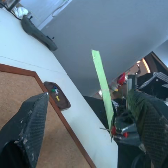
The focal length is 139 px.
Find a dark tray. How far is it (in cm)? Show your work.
Pixel: (65, 105)
Opposite edges: (48, 81), (66, 109)
Span in pixels = √((66 - 48)² + (109 - 81)²) = 33 px
Actual span ≈ 9.3 cm
Depth = focal length · actual span / span in pixels = 139 · 9.3 / 33 = 39.2 cm
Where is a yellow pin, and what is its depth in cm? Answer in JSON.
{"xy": [57, 99], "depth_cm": 37.0}
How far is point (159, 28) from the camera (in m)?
0.852
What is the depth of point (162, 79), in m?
0.903
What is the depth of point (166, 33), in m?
0.878
